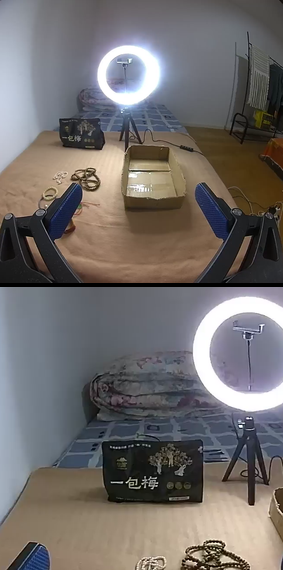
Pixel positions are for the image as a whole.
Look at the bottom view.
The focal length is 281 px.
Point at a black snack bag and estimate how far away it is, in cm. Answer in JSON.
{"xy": [153, 471], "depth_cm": 64.7}
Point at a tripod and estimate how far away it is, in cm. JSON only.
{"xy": [251, 447], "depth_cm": 64.5}
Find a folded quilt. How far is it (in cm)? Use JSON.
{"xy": [148, 390], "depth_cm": 134.7}
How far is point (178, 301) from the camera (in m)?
1.55
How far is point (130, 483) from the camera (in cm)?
65.5
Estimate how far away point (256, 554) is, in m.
0.48
